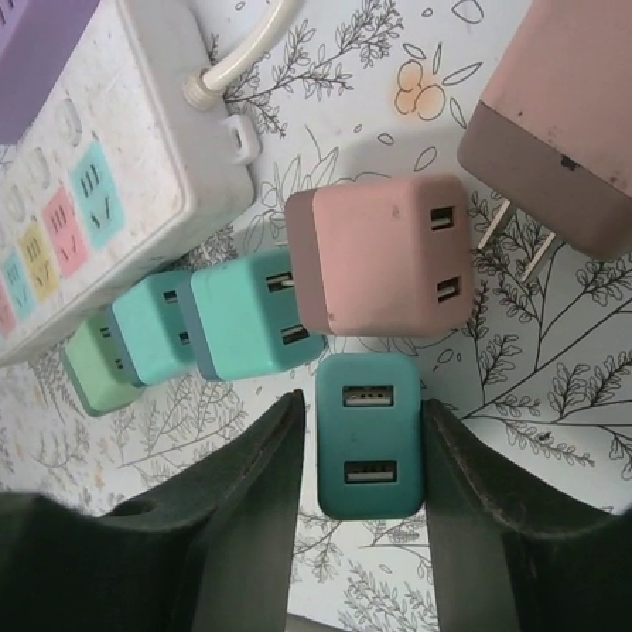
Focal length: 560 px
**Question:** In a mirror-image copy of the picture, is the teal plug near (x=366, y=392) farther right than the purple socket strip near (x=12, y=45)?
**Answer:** no

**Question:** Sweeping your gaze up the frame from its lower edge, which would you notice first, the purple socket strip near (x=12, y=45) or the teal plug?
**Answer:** the teal plug

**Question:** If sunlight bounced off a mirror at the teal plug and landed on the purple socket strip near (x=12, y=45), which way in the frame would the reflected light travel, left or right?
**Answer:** left

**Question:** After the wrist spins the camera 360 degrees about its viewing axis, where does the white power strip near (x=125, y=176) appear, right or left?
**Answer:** left

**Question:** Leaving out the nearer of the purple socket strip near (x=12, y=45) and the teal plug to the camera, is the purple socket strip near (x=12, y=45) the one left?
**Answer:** yes

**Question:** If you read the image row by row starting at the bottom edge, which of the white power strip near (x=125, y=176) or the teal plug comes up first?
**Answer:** the teal plug

